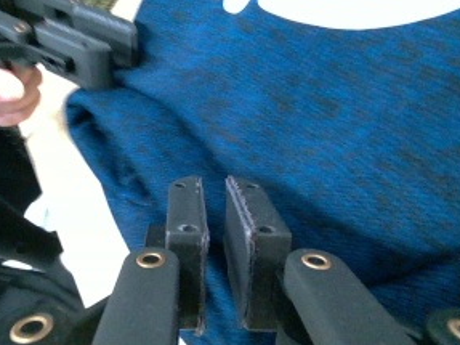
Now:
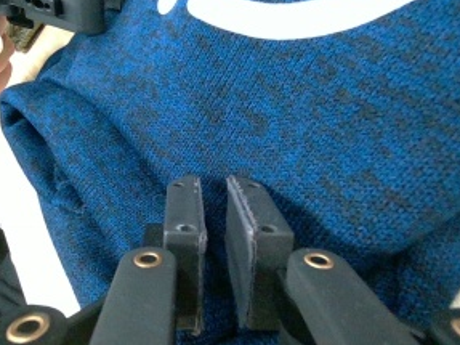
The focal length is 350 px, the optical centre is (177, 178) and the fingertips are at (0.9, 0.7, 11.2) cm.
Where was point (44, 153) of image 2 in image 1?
[108, 151]
